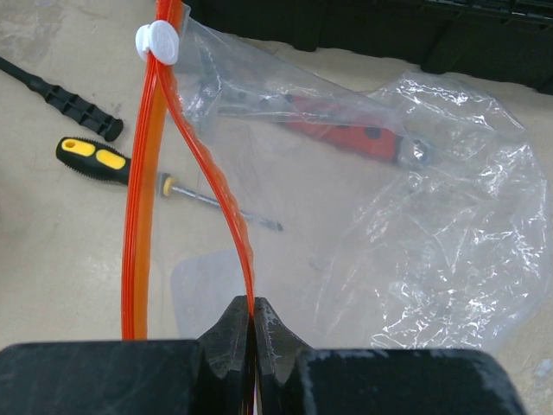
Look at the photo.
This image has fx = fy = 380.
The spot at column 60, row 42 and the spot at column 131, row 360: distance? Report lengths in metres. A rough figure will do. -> about 0.42 metres
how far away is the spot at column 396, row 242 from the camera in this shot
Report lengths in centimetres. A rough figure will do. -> about 32 centimetres
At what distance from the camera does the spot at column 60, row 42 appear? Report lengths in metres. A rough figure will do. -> about 0.36 metres
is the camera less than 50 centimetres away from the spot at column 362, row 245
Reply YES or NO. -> YES
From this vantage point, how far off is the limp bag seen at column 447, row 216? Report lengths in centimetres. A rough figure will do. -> about 32 centimetres
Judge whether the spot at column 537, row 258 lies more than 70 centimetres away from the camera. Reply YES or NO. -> NO
